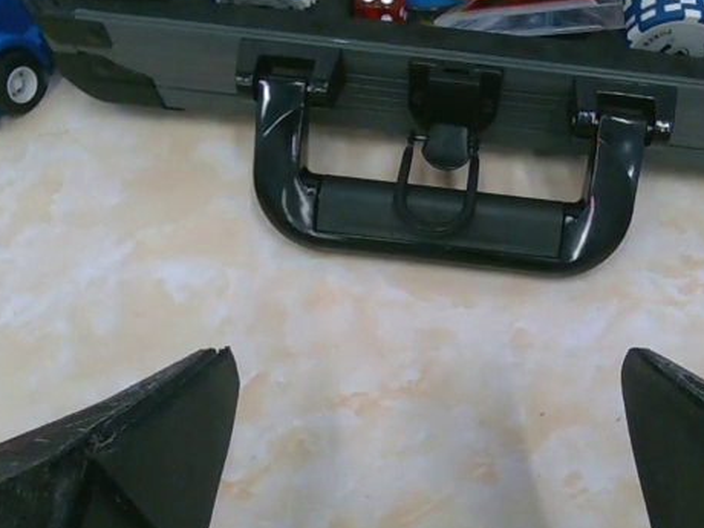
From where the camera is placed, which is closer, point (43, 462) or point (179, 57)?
point (43, 462)

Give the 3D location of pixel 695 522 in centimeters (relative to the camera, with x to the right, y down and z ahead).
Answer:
(5.6, 4.2, 10.0)

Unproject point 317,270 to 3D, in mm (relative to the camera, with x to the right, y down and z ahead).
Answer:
(-12, 2, 250)

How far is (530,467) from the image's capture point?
20.4 centimetres

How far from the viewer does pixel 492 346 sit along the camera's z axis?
0.748 ft

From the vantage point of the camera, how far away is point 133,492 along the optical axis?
0.104 m

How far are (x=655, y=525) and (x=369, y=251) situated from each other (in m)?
0.149

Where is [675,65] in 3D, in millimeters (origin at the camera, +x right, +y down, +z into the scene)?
(117, -72, 225)

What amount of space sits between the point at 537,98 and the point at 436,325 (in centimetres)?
9.1

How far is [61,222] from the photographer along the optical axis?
0.884 feet

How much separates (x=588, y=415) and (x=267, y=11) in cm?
18.4

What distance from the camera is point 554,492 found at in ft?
0.652

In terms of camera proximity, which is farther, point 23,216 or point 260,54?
point 23,216

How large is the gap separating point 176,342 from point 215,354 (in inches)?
3.96

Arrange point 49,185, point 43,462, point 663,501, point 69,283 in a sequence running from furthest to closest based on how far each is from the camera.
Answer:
point 49,185 > point 69,283 > point 663,501 > point 43,462

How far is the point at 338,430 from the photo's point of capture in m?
0.216

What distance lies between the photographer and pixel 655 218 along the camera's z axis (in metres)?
0.253

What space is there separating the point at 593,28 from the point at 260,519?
0.201 m

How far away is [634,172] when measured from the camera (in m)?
0.225

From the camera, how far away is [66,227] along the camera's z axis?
0.268 metres

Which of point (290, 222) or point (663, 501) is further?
point (290, 222)

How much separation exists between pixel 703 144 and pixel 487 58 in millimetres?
92

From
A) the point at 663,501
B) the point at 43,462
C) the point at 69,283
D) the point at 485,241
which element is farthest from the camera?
the point at 69,283
